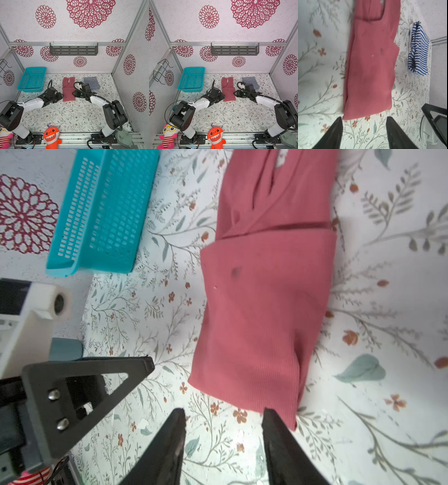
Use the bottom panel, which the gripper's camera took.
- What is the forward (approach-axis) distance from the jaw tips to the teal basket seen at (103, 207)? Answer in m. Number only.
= 0.317
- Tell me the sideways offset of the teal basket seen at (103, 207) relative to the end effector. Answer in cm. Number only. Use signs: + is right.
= -21.1
